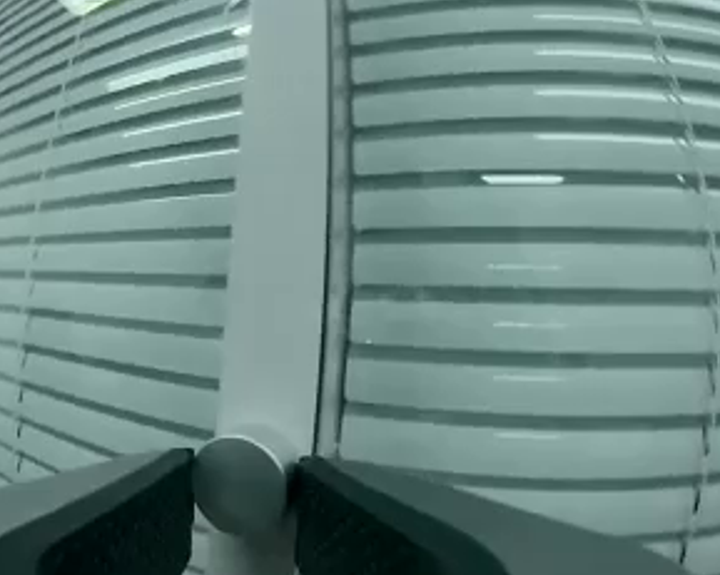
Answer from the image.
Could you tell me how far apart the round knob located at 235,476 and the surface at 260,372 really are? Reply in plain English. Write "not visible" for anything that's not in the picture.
It comes to 0.032 m.
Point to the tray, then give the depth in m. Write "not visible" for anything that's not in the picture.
not visible
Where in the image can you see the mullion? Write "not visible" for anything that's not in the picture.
280,158
